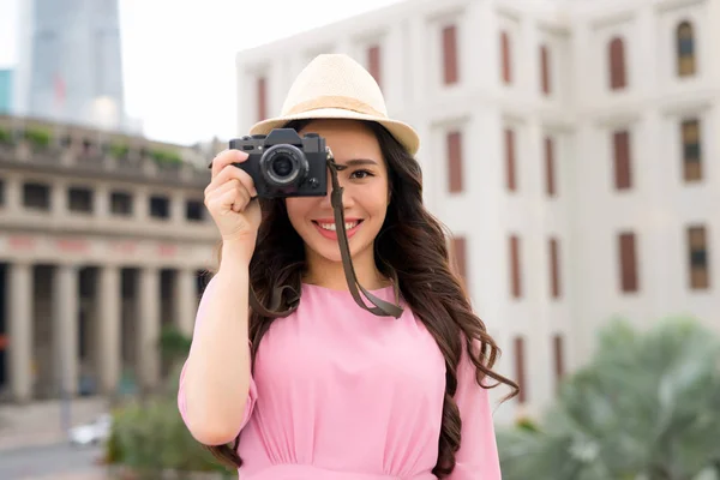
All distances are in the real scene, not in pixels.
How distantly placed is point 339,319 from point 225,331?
33cm

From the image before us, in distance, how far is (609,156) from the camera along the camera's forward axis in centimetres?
2138

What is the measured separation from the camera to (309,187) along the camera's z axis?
1.90m

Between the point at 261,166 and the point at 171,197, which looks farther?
the point at 171,197

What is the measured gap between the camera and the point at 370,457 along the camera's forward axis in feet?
6.50

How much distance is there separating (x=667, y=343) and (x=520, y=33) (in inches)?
497

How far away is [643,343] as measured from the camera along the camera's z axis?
8992mm

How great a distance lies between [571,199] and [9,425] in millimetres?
24692

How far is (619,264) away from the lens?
840 inches

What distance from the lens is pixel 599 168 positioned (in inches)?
846

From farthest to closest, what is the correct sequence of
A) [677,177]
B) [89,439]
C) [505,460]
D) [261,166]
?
1. [89,439]
2. [677,177]
3. [505,460]
4. [261,166]

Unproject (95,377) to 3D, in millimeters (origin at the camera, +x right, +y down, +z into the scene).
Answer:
(-13403, 6960, 42781)

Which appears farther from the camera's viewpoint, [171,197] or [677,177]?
[171,197]

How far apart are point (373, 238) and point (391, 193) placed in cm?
16

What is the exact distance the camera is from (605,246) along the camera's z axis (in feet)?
70.2

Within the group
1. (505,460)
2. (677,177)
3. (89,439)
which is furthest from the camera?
(89,439)

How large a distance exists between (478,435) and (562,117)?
20171 millimetres

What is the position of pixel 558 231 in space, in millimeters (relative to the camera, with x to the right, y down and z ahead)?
(5056, -229, 21500)

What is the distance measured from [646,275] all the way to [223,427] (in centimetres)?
2054

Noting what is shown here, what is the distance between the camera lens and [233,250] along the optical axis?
1.91 m

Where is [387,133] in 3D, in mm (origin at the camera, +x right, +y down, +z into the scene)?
(69, -273, 2168)

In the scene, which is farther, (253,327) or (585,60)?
(585,60)

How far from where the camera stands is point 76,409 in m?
37.4
